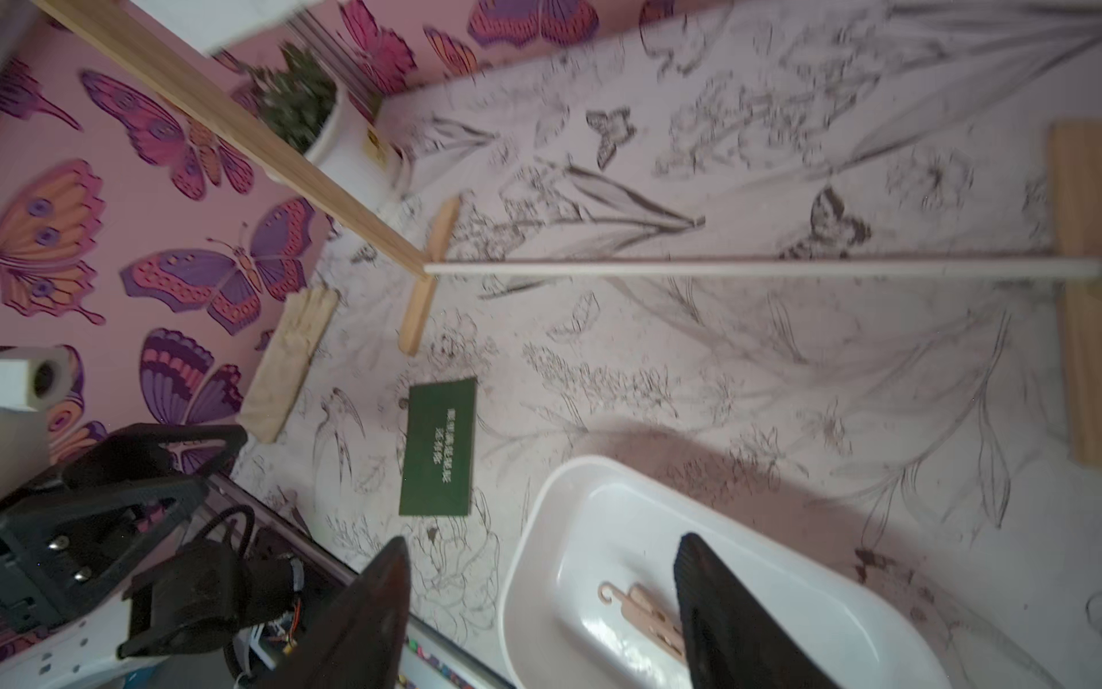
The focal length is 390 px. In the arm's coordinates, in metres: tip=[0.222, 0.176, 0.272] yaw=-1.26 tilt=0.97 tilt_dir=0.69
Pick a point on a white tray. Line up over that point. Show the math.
White tray: at (606, 527)
Where the gripper would land: (700, 531)
Error right in the image ~ -0.076 m
Error up in the image ~ 0.001 m
Image right, in the arm's axes = (cos(yaw), sin(yaw)) = (cos(-1.26), sin(-1.26)) = (0.306, -0.952)
Image up, in the arm's axes = (-sin(yaw), cos(yaw)) = (0.952, 0.306)
Move = error right * image right + error up * image up = -0.076 * (0.306, -0.952) + 0.001 * (0.952, 0.306) = (-0.022, 0.073) m
New position = tip + move = (0.222, 0.176) + (-0.022, 0.073) = (0.200, 0.249) m
Length of the move = sqrt((-0.022)**2 + 0.073**2) = 0.076 m
Lined up before the move (within 0.02 m)? 0.076 >= 0.02, so no
